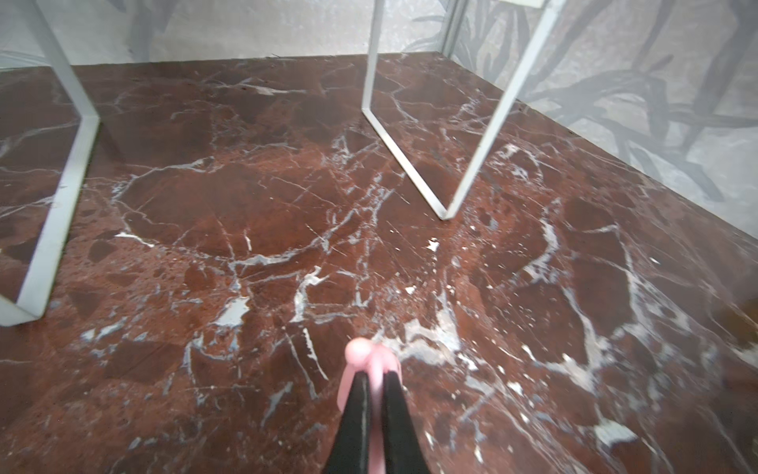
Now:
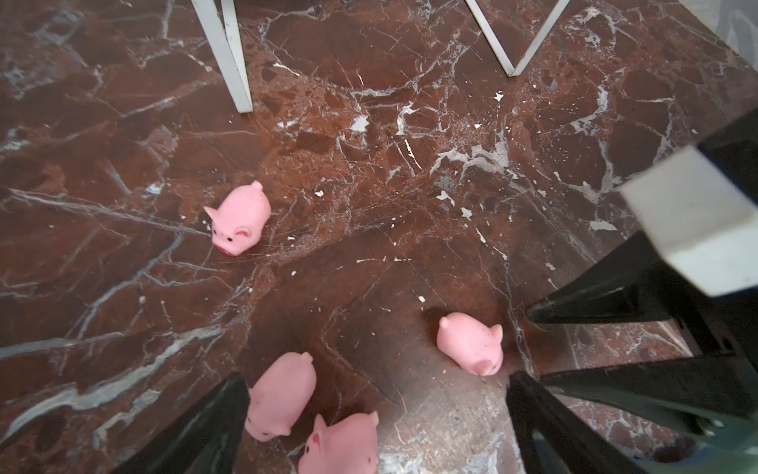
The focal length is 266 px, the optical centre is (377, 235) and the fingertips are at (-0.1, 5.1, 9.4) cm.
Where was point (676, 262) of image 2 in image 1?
out of view
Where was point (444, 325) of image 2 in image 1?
out of view
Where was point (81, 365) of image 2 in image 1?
out of view
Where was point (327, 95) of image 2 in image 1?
[189, 272]
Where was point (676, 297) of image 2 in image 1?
out of view
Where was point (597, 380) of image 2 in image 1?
out of view
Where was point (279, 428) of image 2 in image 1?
out of view
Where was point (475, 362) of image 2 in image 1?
out of view
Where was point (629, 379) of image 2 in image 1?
out of view
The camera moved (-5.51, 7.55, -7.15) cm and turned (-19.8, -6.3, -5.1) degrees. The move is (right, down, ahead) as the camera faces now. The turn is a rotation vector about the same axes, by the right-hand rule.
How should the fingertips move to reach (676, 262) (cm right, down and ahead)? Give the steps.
In image 1: out of view, so can't triangulate
Estimated depth: about 7.5 cm
Right of the camera = (x - centre x) * depth / focal length = (676 - 377) * 7.5 / 266 = 8.4 cm
Down from the camera = (y - centre y) * depth / focal length = (262 - 235) * 7.5 / 266 = 0.8 cm
From the fingertips = (right, down, depth) - fingertips = (8.4, 0.8, 7.5) - (-0.1, 5.1, 9.4) = (8.5, -4.3, -1.9) cm
Would the fingertips close on that exact spot? no
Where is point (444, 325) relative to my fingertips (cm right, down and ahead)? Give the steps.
In image 1: out of view, so can't triangulate
Estimated depth: about 17.7 cm
Right of the camera: about 4.5 cm
Down from the camera: about 5.6 cm
From the fingertips = (right, down, depth) - fingertips = (4.5, 5.6, 17.7) - (-0.1, 5.1, 9.4) = (4.6, 0.5, 8.3) cm
Would the fingertips close on that exact spot? no
